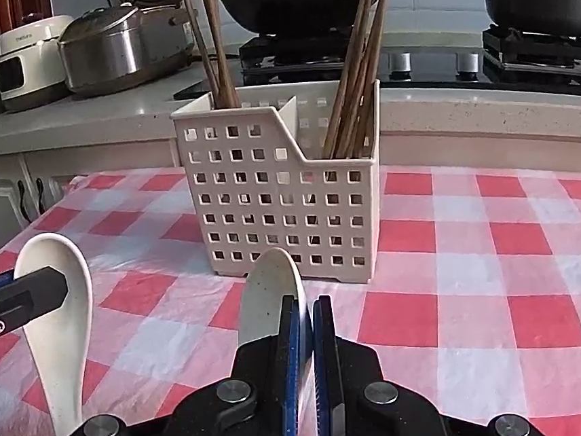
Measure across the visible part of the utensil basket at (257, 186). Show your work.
Real size ≈ 14.7 cm
Edges: (188, 182), (379, 182)
Size in pixels = 379 − 188 = 191 px
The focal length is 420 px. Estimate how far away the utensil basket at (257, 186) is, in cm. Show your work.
Distance from the camera = focal length × real size ÷ size in pixels = 420 × 14.7 ÷ 191 = 32.3 cm
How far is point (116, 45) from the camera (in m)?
0.78
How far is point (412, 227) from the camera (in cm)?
40.4
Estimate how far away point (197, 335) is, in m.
0.30
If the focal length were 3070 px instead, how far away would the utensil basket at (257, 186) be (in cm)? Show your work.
Distance from the camera = focal length × real size ÷ size in pixels = 3070 × 14.7 ÷ 191 = 236.3 cm
